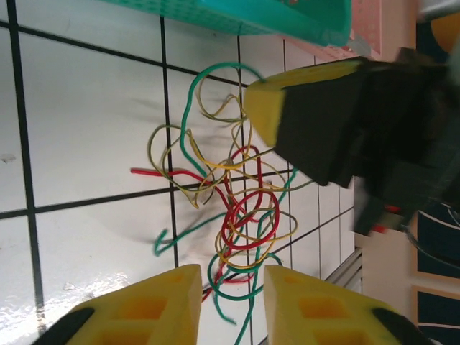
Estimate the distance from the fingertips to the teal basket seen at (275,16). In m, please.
0.139 m away.
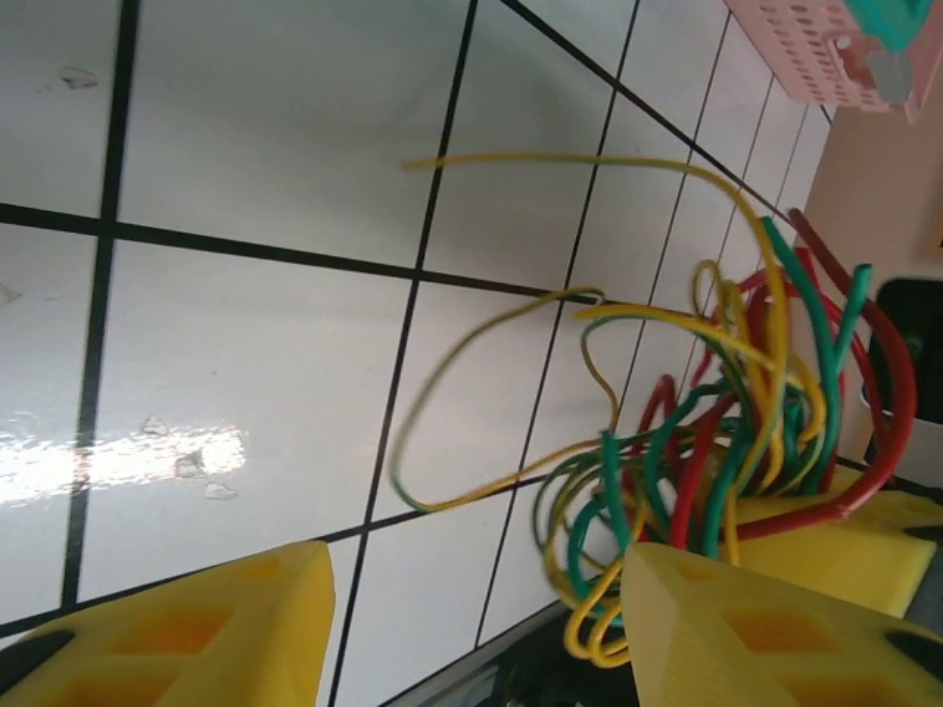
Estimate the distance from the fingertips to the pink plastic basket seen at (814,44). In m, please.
0.369 m away.
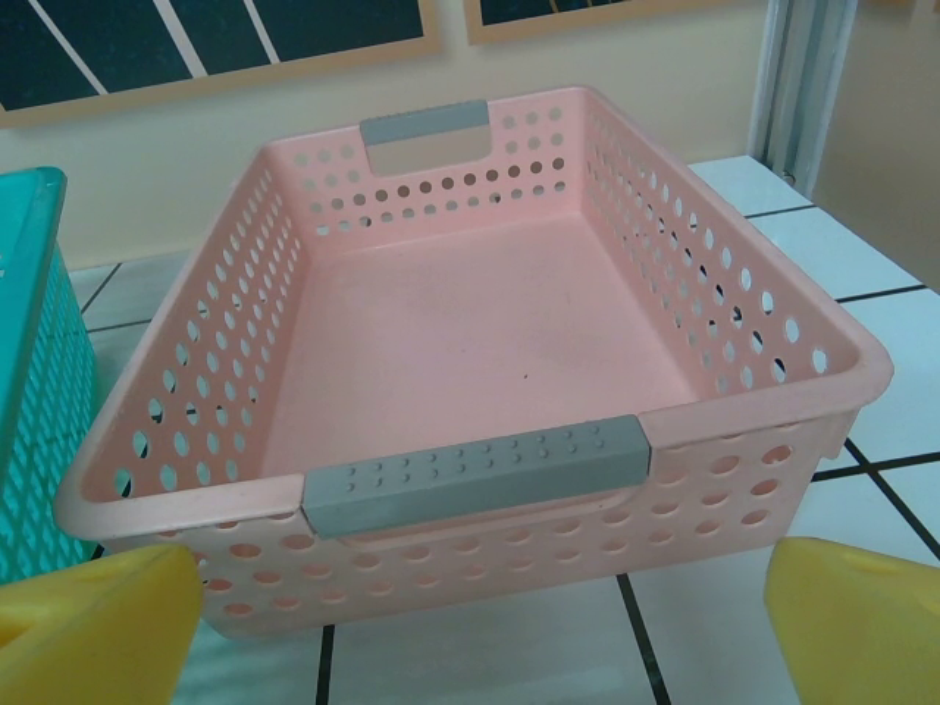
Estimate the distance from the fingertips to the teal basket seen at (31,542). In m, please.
0.170 m away.
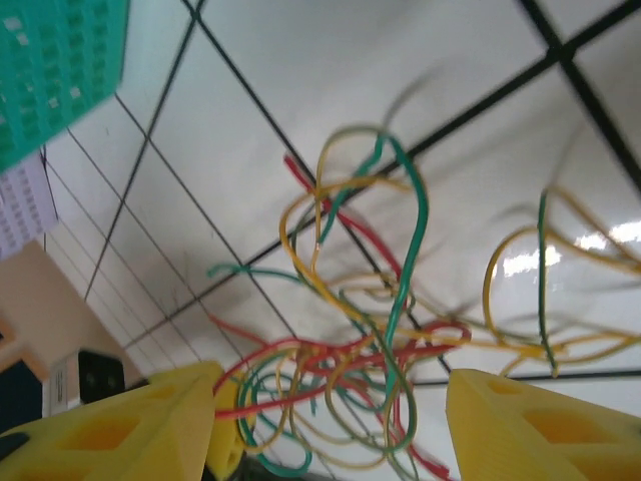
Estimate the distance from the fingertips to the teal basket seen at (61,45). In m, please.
0.177 m away.
